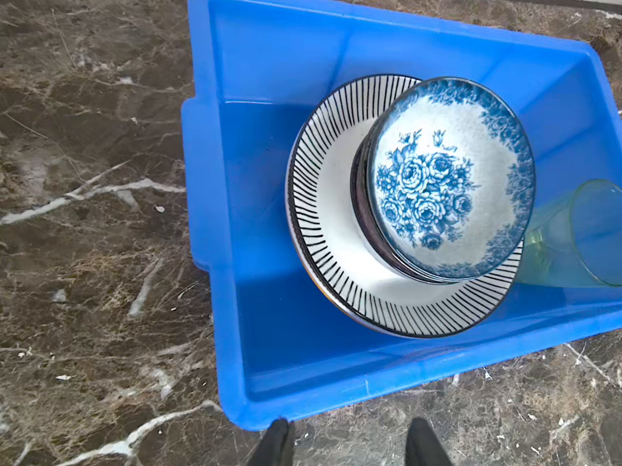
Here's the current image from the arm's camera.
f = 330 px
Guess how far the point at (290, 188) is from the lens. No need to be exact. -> Around 24cm.
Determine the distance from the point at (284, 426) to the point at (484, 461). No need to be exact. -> Close to 28cm.
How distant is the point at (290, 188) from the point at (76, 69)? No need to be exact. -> 20cm
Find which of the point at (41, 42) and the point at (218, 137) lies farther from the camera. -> The point at (41, 42) lies farther out.
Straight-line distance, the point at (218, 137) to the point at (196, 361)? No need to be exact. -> About 15cm.
